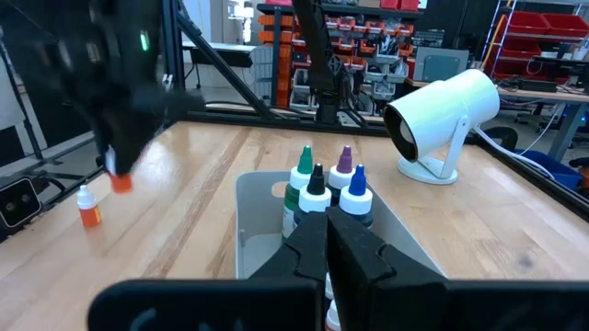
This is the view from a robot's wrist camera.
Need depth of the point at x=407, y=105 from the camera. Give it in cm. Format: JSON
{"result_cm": 46.2}
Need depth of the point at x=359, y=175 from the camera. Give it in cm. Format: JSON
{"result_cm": 24.1}
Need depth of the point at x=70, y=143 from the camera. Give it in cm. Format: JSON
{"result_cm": 249.1}
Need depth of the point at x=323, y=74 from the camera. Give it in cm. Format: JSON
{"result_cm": 63.5}
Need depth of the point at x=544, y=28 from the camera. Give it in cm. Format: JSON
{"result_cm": 311.4}
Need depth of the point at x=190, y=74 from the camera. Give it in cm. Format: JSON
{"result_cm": 381.6}
